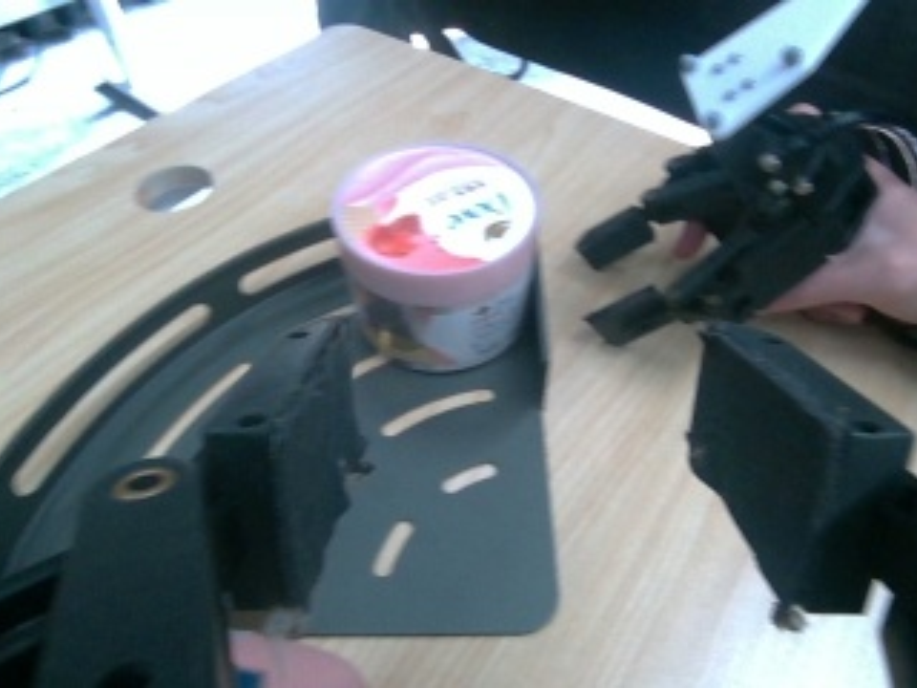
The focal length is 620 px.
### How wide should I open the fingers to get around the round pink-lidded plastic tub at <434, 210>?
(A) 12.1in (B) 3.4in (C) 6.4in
(B) 3.4in

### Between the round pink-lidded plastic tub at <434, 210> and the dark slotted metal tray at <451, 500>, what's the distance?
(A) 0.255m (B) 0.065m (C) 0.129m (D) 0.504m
(C) 0.129m

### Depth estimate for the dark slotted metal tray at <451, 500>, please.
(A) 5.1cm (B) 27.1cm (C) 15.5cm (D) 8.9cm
(B) 27.1cm

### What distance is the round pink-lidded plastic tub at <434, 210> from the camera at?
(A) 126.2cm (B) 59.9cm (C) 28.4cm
(C) 28.4cm

